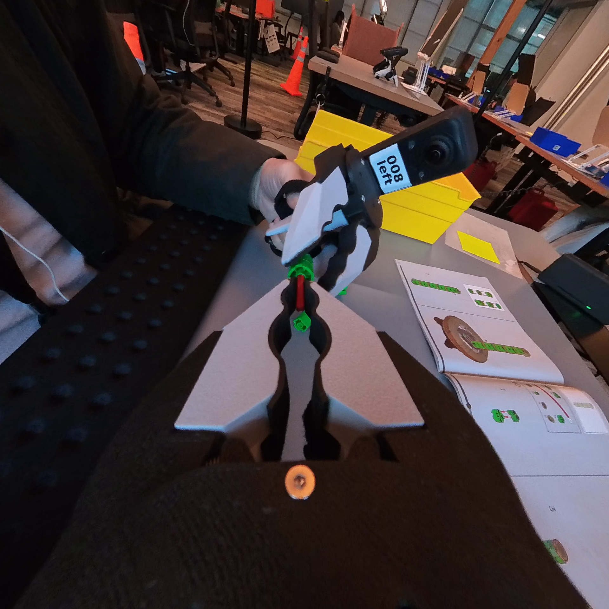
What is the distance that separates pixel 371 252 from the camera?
227mm

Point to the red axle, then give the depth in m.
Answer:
[300,295], 0.131 m

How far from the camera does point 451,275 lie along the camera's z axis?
418 millimetres

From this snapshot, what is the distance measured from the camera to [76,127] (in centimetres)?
20.5

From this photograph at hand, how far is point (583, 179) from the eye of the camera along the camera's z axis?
160.1 cm

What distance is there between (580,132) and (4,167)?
25.498 ft

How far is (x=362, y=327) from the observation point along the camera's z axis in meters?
0.097

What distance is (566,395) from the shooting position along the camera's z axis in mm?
279

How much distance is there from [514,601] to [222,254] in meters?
0.296

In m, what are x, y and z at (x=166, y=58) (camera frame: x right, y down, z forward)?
(-1.526, -2.707, 2.816)

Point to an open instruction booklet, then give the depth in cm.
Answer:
(478,329), 34.0 cm

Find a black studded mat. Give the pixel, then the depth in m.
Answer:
(99,329), 0.193 m

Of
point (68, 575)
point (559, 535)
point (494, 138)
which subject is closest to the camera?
point (68, 575)

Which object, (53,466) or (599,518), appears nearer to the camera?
(53,466)

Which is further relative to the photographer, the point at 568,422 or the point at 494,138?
the point at 494,138

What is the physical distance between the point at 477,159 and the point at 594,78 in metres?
4.340

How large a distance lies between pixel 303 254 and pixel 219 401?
101 mm

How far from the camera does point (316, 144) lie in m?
0.368

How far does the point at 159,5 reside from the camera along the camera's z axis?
212.9 cm

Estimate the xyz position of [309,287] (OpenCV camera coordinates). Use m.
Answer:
(0.002, -0.008, 0.124)
